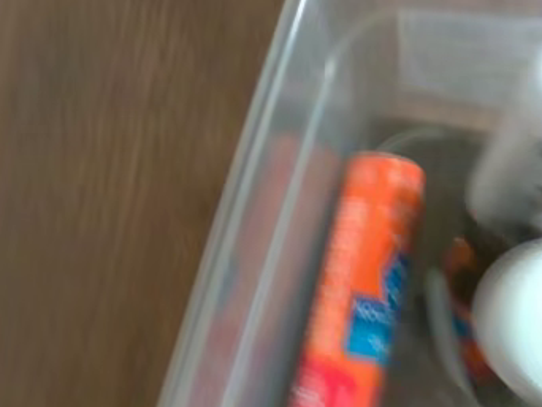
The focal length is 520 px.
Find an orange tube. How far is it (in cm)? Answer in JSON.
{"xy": [341, 346], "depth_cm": 17.7}
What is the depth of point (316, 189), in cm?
21.7
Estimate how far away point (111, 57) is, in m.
0.260
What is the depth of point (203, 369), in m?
0.228
